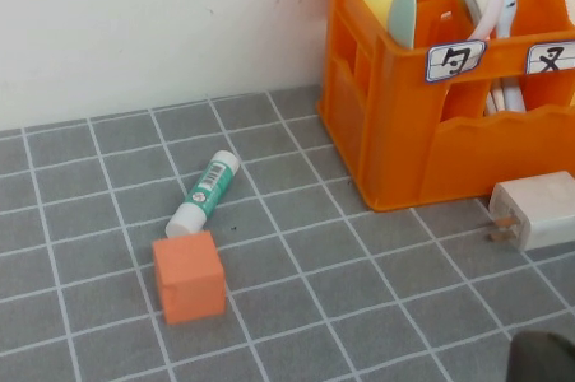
**In 'from the camera, the small orange cube at column 190, row 278 is on the ___ of the white charger block at column 550, row 206', which option is incorrect, left or right?**
right

**To drag the small orange cube at column 190, row 278 toward the centre of the photo, which way should it be pulled, right or left?**
right

**If y coordinates were measured upward from the bottom edge of the photo, which of the white charger block at column 550, row 206 or the small orange cube at column 190, row 278 would have the larger y?**
the white charger block

**If x were measured leftward from the right edge, which of the white charger block at column 550, row 206 and the image centre would have the higher x, the centre or the object?**
the centre

